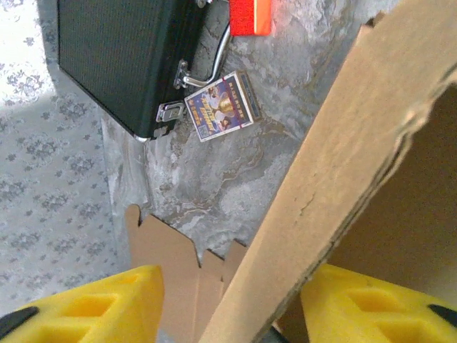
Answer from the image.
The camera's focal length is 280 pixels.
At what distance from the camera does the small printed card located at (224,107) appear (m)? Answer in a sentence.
Measured from the camera, the small printed card located at (224,107) is 0.322 metres away.

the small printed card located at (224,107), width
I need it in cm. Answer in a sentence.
The small printed card located at (224,107) is roughly 5.9 centimetres across.

